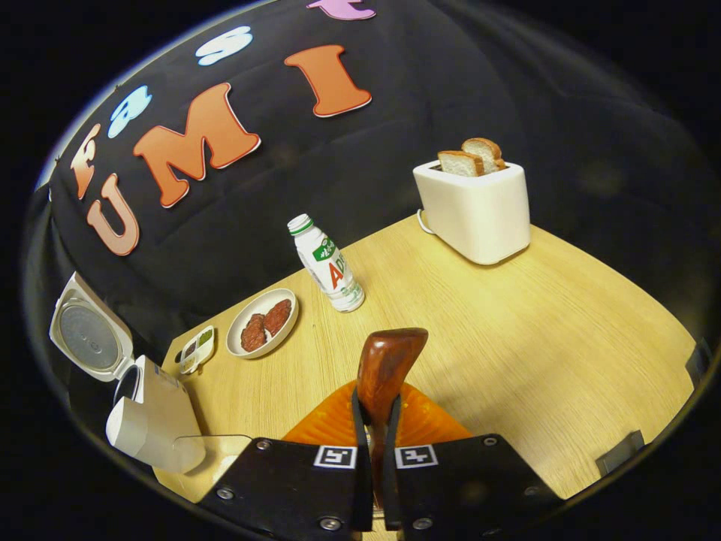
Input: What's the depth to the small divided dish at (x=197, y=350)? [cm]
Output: 52.6 centimetres
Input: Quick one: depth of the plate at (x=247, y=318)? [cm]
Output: 54.1 centimetres
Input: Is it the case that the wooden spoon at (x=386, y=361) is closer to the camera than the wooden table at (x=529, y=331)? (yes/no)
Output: Yes
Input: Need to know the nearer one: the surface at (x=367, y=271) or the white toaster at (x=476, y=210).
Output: The white toaster at (x=476, y=210)
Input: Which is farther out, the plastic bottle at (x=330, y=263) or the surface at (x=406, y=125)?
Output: The surface at (x=406, y=125)
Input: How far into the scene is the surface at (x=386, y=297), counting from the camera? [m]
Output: 0.410 metres
